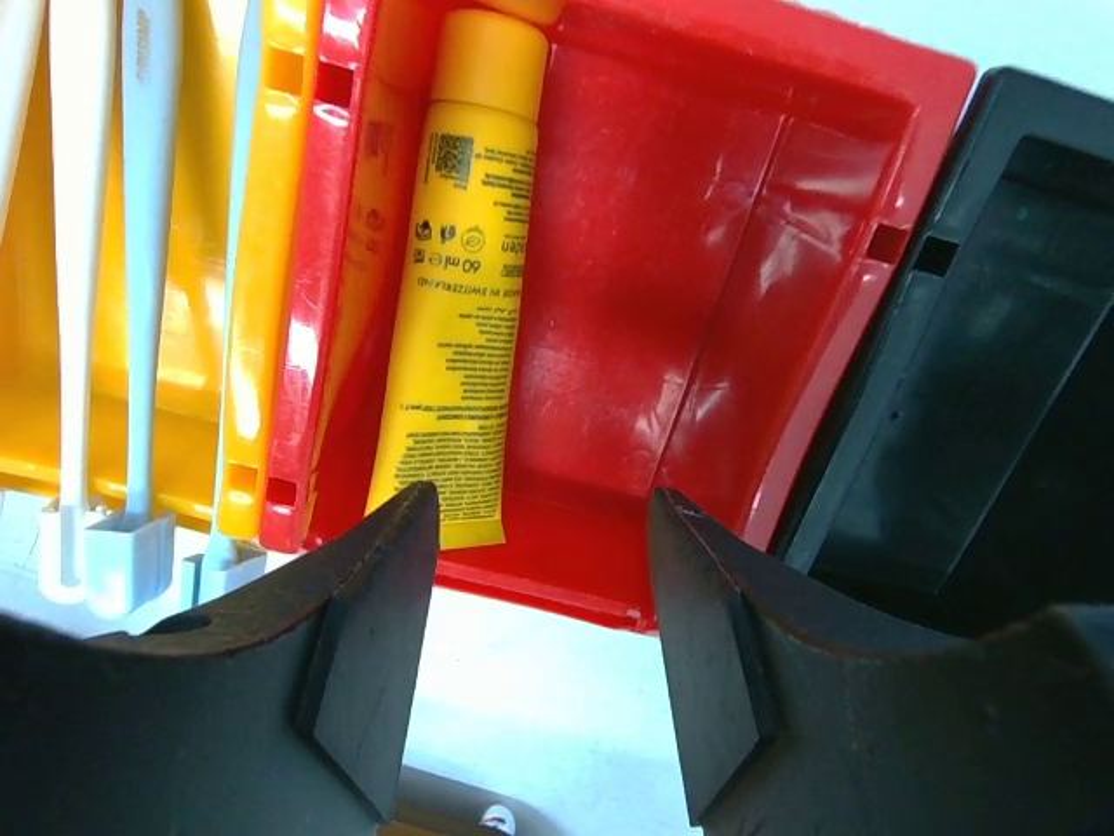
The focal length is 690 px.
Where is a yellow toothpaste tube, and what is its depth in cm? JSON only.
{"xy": [449, 262], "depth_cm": 17.8}
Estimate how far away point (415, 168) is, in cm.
17.7
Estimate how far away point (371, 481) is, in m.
0.194
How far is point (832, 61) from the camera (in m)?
0.124
